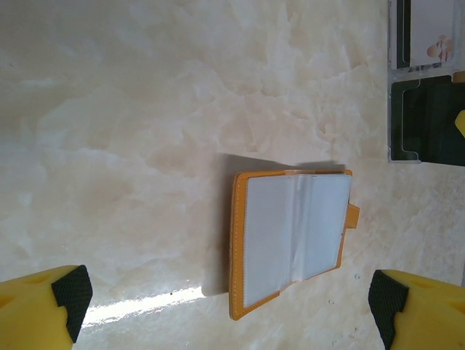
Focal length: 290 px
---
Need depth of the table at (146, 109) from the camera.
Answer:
16.7 cm.
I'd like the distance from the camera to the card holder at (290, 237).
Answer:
23.7 cm.
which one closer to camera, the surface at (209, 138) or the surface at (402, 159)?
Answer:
The surface at (209, 138).
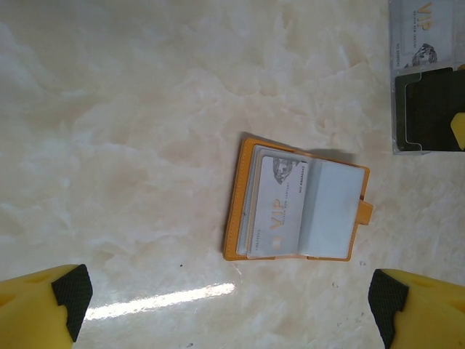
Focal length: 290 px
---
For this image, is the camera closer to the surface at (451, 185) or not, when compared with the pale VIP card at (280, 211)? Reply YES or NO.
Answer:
NO.
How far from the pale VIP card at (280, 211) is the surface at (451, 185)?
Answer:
37.0 cm.
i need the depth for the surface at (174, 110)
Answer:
20.9 cm.
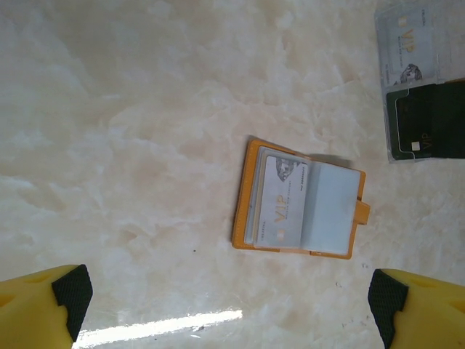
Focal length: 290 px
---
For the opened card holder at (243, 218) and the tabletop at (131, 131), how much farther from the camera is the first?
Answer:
4.3 cm.
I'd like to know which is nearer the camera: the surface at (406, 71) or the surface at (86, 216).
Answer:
The surface at (86, 216).
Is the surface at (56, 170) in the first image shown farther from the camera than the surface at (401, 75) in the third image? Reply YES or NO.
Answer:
NO.
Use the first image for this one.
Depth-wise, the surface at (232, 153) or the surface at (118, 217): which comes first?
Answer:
The surface at (118, 217).
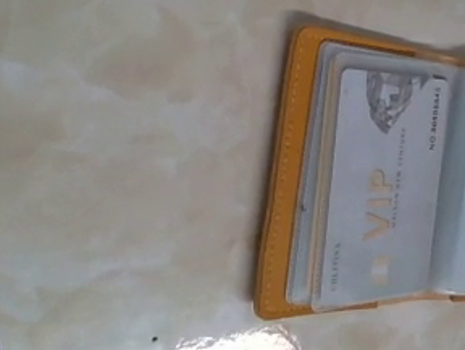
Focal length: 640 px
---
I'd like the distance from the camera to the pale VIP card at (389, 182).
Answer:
23.9 cm.
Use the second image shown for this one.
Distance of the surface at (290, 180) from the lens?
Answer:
25.8 cm.
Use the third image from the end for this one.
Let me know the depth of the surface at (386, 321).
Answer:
8.5 cm.
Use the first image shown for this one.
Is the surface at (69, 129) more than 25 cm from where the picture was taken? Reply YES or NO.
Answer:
NO.
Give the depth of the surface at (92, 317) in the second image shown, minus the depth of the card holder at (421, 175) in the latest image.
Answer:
-5.1 cm.
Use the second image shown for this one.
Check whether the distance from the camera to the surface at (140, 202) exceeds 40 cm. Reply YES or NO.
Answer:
NO.
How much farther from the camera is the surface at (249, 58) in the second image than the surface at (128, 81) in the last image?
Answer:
4.0 cm.
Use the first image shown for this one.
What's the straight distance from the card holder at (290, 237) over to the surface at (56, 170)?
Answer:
17.5 cm.
